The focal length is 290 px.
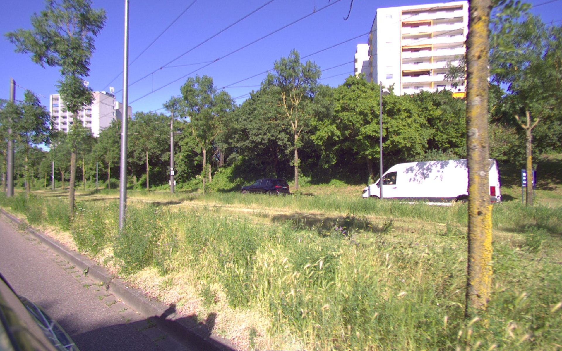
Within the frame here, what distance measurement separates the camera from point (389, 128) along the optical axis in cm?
2740

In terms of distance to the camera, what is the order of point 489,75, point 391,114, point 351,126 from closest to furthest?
point 489,75, point 391,114, point 351,126

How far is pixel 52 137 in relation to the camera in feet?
54.5

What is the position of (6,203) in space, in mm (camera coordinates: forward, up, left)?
(14574, -1392, 13486)

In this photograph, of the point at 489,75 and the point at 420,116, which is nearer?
the point at 489,75

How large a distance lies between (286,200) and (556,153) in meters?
27.7

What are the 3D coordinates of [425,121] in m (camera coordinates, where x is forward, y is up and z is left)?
(26.69, 4.71, -13.56)

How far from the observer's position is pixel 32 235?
26.2 feet

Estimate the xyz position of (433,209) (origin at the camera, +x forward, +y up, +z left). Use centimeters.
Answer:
(952, -110, -511)

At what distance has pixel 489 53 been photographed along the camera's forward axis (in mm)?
2000

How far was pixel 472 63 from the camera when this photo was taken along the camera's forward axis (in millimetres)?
2073

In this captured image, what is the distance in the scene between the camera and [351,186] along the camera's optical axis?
29.8 m

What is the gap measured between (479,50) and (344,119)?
30.0 metres

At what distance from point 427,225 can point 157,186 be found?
50.7 m

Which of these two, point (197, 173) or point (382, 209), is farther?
point (197, 173)

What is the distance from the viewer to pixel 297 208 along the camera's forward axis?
12575 mm

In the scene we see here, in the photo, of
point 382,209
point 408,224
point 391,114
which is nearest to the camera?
point 408,224

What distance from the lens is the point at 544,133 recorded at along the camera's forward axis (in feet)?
63.5

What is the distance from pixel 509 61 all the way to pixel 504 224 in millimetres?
7909

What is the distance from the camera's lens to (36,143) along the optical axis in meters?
15.4

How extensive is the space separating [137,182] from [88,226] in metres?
58.0

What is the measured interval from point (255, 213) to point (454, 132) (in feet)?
80.4
